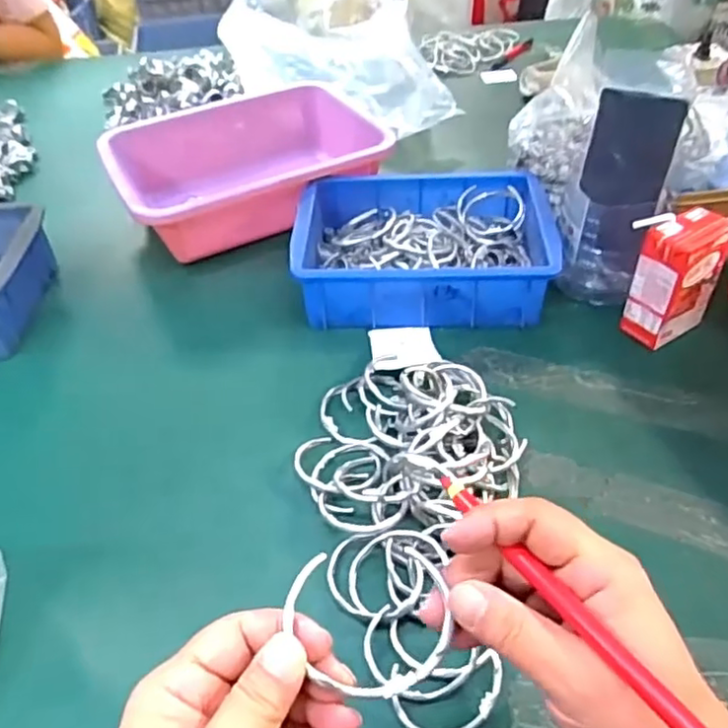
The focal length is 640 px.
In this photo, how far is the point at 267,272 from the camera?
698 millimetres

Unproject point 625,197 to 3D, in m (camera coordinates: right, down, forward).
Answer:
(0.238, -0.151, 0.577)

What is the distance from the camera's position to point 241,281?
69.2 centimetres

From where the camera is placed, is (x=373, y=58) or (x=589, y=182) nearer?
(x=589, y=182)

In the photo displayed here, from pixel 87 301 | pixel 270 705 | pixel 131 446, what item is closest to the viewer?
pixel 270 705

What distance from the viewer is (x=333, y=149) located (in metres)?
0.81

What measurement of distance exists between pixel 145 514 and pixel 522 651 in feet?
1.02

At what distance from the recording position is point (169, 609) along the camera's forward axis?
0.43 metres

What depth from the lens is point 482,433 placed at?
1.619ft

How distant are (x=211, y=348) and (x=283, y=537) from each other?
0.771ft

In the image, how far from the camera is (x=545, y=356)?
57.1cm

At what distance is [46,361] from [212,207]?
22.2cm

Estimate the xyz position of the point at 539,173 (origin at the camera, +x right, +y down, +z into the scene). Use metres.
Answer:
(0.181, -0.197, 0.657)

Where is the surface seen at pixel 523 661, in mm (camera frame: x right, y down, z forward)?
(58, 109, 233)

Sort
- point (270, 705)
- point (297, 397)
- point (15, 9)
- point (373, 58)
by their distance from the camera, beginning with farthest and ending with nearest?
point (15, 9) > point (373, 58) > point (297, 397) > point (270, 705)

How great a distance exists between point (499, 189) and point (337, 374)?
27.2 centimetres

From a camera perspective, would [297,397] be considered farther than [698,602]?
Yes

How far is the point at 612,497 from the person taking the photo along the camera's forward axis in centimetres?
46.3

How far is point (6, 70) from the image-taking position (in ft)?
3.67

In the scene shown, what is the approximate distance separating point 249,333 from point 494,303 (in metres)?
0.24

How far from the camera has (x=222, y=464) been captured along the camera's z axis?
1.649 feet

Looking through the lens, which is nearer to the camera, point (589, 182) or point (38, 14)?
point (589, 182)

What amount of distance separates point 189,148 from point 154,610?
590 mm
